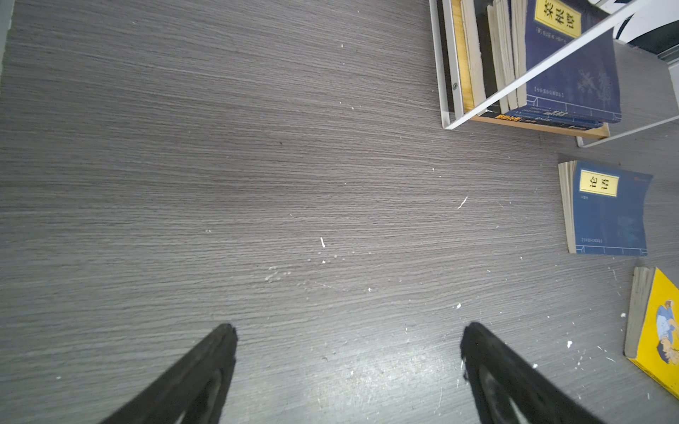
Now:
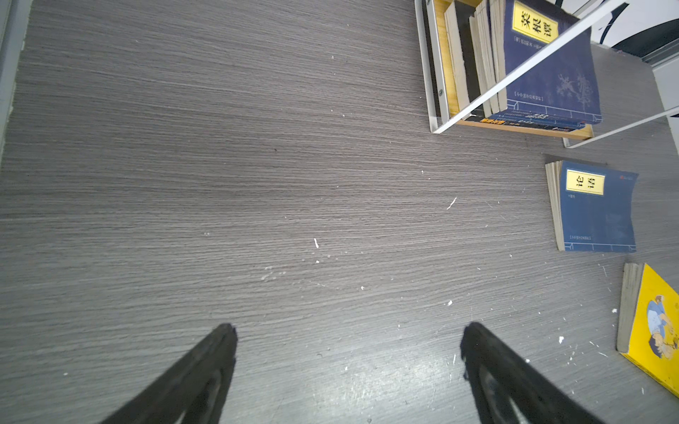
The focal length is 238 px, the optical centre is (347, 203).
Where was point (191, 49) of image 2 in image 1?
[192, 33]
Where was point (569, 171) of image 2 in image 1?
[583, 171]
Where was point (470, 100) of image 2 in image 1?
[487, 94]
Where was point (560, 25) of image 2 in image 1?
[583, 17]
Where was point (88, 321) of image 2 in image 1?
[83, 322]
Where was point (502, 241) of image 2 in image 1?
[513, 243]
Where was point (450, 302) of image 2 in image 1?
[459, 305]
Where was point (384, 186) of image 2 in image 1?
[393, 183]
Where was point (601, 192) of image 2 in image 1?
[614, 194]
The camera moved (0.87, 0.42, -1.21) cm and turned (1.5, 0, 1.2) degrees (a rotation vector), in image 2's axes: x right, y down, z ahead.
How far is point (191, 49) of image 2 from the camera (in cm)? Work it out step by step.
Match in image 1: (192, 33)
Lens distortion: small, but non-square pixels can throw off triangulation
Estimated depth ≈ 24.2 cm
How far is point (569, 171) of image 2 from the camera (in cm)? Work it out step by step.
Match in image 1: (583, 171)
Lens distortion: small
Corrected for the turn = (583, 171) rotated by (-1.5, 0, -1.2) degrees = (582, 172)
Shift in x = 582 - 569 = 13 px
Pixels from centre = 582 - 347 = 235 px
Depth = (focal length × move right - pixels from centre × move ahead) / shift = (238 × 0.87 - 235 × (-1.21)) / 13 = (207.06 - (-284.35)) / 13 = 491.41 / 13 = 37.8 cm
